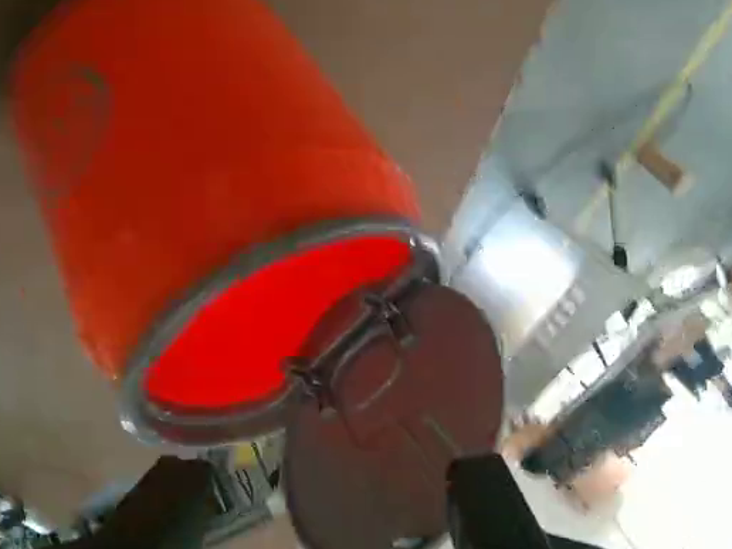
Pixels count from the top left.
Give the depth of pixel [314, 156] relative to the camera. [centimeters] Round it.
Maybe 22 centimeters.
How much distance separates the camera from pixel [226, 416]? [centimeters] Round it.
About 29 centimeters.
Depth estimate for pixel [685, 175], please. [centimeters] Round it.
Around 236 centimeters.
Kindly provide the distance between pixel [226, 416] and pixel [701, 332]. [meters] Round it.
approx 2.30 meters
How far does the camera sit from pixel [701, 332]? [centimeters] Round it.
Pixel [701, 332] sits about 212 centimeters away.
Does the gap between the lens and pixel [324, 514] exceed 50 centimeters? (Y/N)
N
